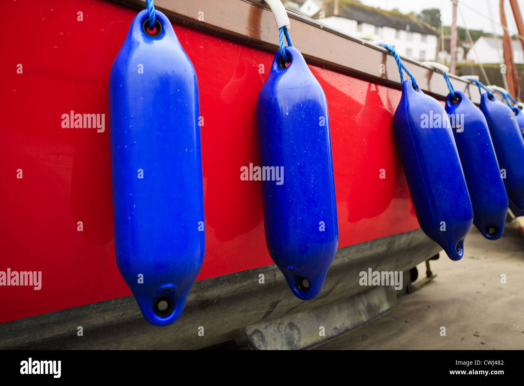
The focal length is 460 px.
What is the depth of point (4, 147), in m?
0.715
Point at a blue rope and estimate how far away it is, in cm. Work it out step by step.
Position in the image: (400, 65)
Edges: (386, 44), (416, 87)
Span in pixels = √((416 − 386)² + (87 − 44)²) = 52 px
Actual span ≈ 14.2 cm
Depth = focal length × actual span ÷ span in pixels = 460 × 14.2 ÷ 52 = 125.6 cm
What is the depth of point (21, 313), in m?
0.738
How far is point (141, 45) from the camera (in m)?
0.741
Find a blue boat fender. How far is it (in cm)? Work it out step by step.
Position in the image: (156, 167)
Edges: (146, 10), (164, 325)
Span in pixels = √((164 − 146)² + (325 − 10)²) = 316 px
Actual span ≈ 49.7 cm
Depth = focal length × actual span ÷ span in pixels = 460 × 49.7 ÷ 316 = 72.3 cm
